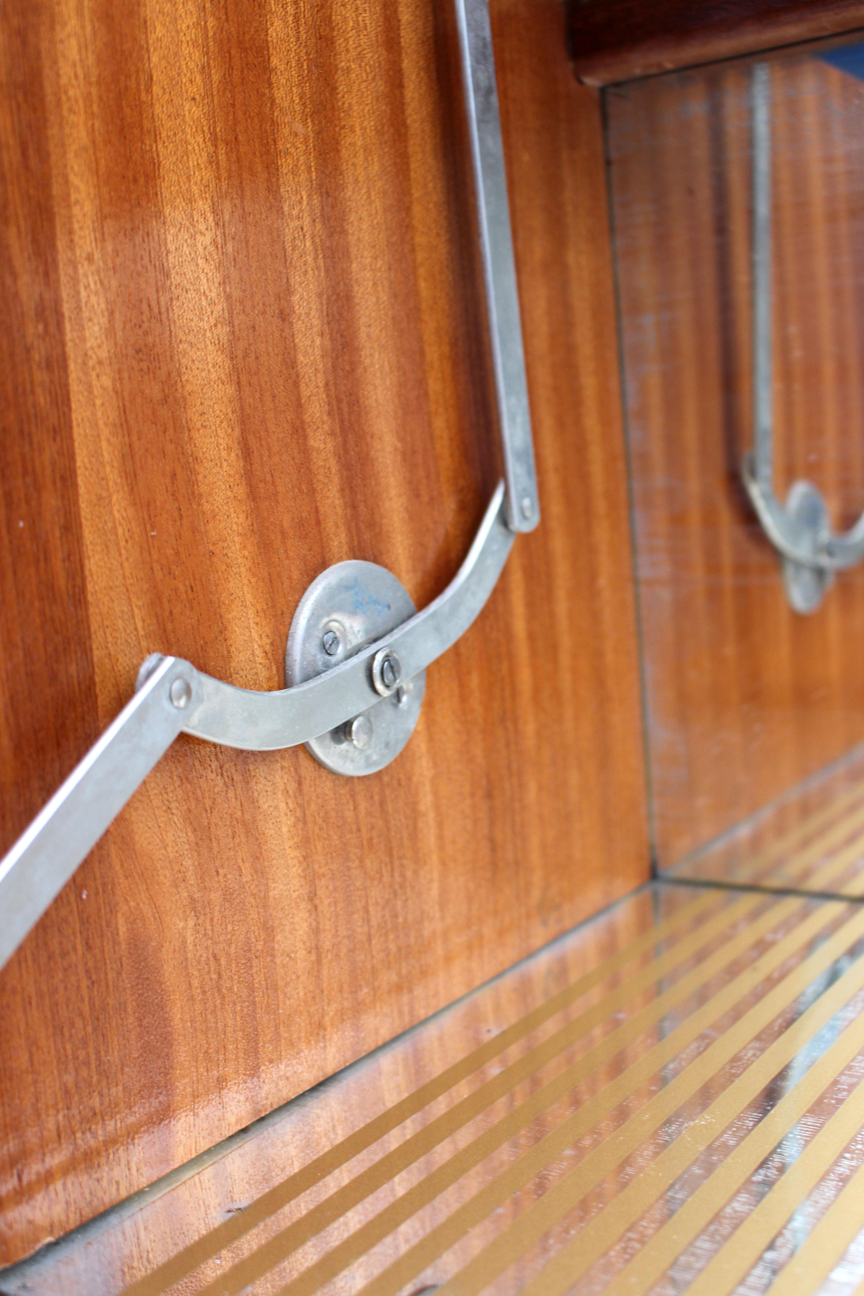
the round metal mounting plate at (340, 638) overall length = 65 millimetres
